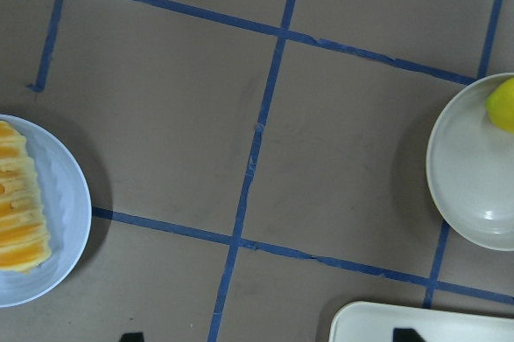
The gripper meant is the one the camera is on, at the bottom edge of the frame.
Please estimate the fingertips' distance from the plate at pixel 470,153.
=> 41.8 cm
